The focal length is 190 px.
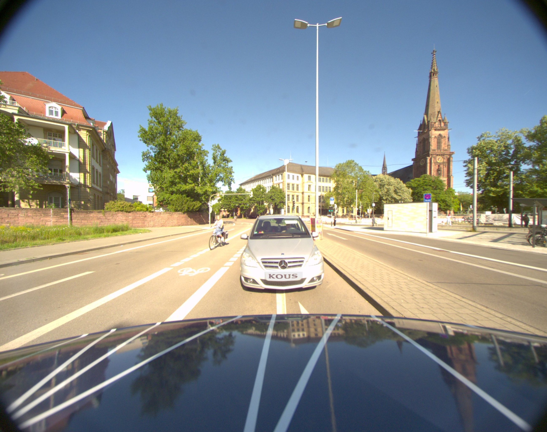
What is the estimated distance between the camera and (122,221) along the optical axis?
23.6m

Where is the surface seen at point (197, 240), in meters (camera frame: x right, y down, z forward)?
(-5.71, 1.66, 14.18)

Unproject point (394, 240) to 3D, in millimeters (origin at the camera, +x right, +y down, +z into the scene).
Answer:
(8200, 1545, 13116)

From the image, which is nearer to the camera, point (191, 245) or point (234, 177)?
point (191, 245)

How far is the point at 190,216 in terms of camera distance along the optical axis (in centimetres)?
3268

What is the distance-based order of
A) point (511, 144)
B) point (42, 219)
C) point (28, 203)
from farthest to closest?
point (511, 144)
point (28, 203)
point (42, 219)

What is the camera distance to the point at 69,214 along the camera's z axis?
19909 mm

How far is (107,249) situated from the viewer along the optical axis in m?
10.7

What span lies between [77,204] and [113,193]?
842 inches

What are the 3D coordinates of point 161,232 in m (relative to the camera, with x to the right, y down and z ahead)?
(-11.90, 1.46, 20.24)

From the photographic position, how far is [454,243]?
11.6 metres

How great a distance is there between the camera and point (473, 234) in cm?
1684

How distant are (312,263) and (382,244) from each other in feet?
30.5

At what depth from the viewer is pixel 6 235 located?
1033 centimetres

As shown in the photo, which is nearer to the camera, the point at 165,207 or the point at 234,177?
the point at 234,177

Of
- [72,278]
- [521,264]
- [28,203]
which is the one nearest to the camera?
[72,278]

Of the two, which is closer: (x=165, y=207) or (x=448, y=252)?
(x=448, y=252)

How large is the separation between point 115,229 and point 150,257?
11804 mm

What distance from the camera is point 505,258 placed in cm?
778

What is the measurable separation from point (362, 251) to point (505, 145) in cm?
6089

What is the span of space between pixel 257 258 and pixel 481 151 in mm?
61727

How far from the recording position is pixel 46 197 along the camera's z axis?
2748cm

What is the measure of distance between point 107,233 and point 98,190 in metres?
27.1
